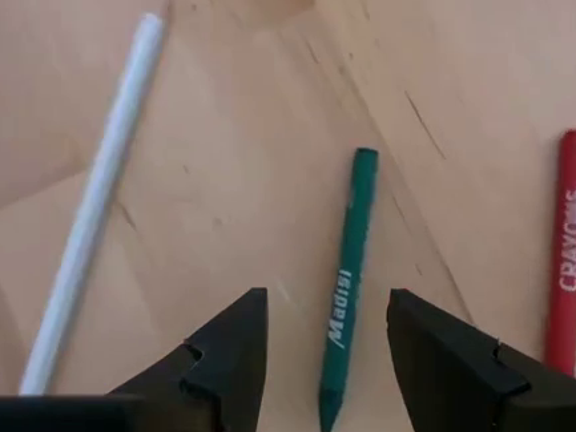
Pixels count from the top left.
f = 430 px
(1) Test item: indicate whether the red crayon at (567, 243) is located left or right of the gripper.
Solution: right
(2) What forward distance along the gripper's pointing direction separates the fingertips from the green crayon at (345, 302)?
Solution: 2.1 centimetres
(3) Report fingertip-to-whitish pencil range.
Solution: 8.4 centimetres
(4) L/R offset to the green crayon at (345, 302) from the tips?
Solution: 0.6 centimetres right
(5) If I'm looking through this camera, how far away is the red crayon at (567, 243)?
Solution: 13.4 centimetres
